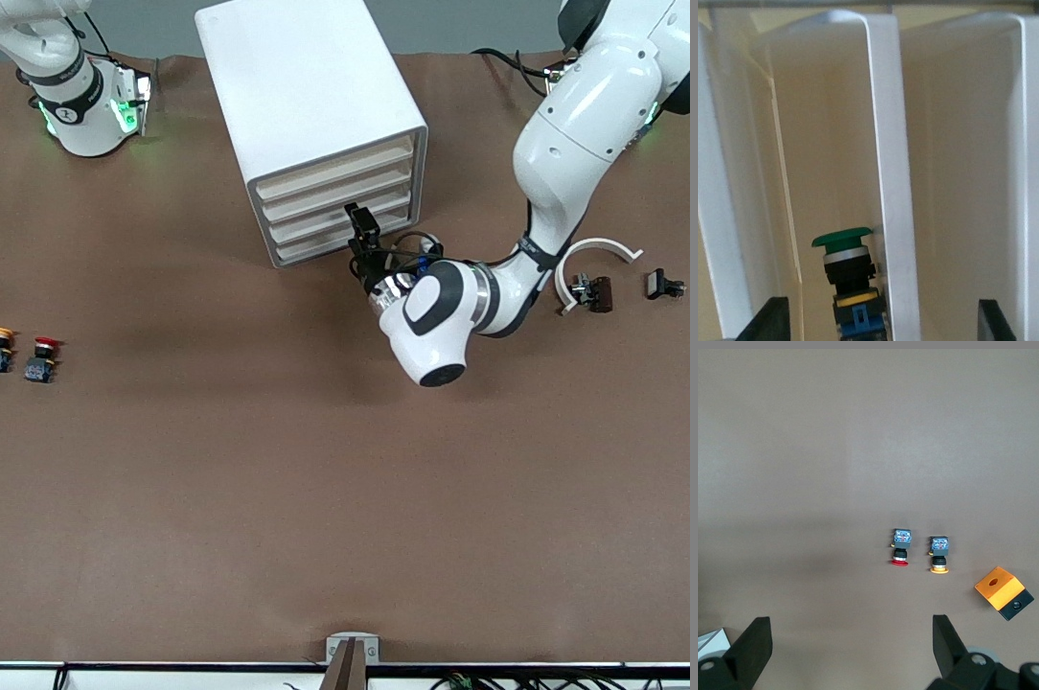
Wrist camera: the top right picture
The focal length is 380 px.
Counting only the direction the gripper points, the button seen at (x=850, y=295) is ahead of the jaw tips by 6.5 cm.
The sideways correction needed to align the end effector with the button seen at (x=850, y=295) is 2.3 cm left.
